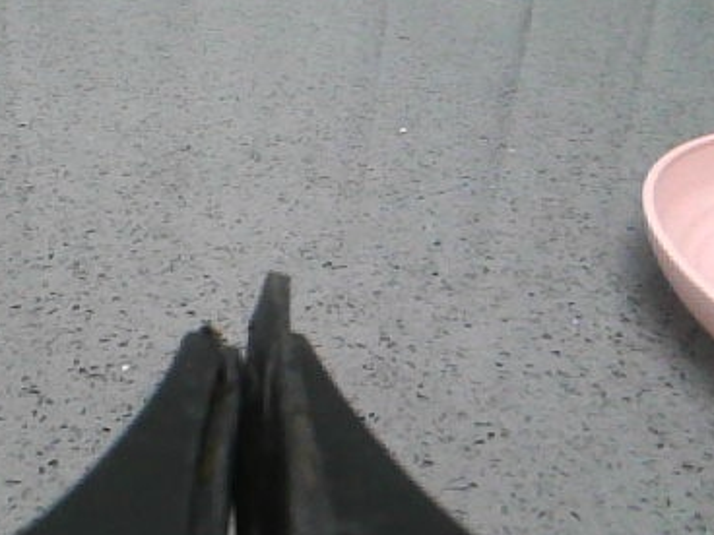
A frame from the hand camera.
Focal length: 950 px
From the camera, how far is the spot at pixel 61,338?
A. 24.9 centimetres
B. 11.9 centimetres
A

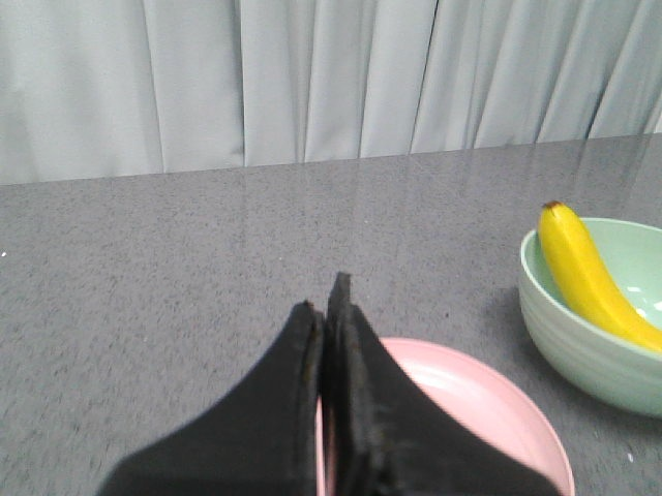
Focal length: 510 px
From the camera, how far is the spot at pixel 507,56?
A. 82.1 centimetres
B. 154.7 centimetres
A

